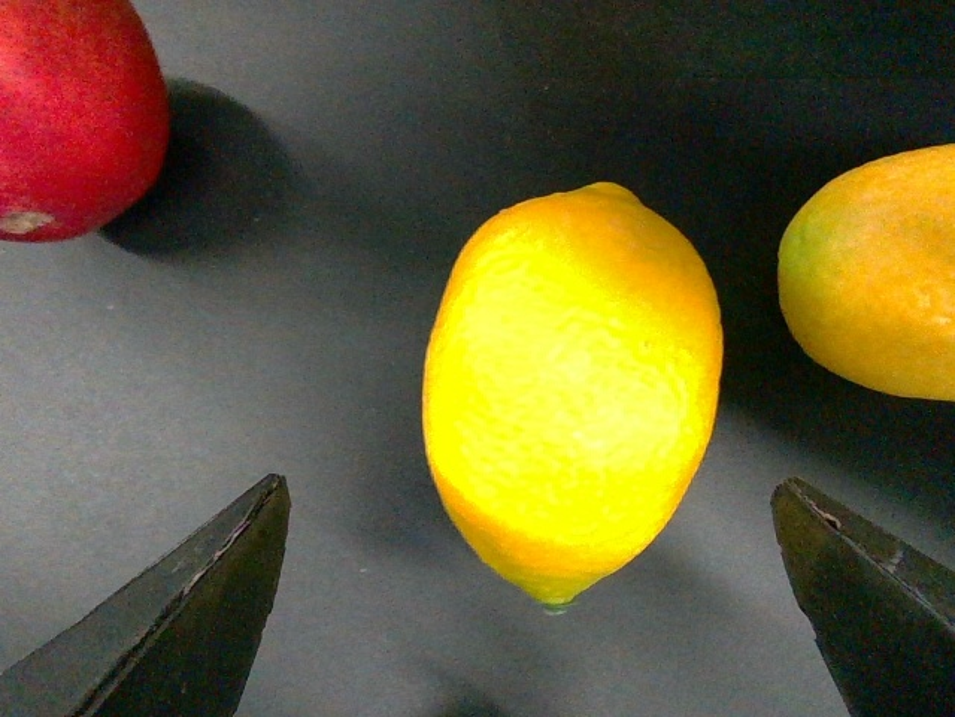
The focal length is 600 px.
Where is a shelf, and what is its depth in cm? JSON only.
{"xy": [300, 375], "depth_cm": 17.6}
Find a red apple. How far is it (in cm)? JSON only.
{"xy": [67, 121], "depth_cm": 13.8}
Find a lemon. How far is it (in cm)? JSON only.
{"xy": [575, 389], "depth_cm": 10.2}
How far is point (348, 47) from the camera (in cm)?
19.2
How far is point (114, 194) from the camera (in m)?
0.158
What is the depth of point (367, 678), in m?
0.163
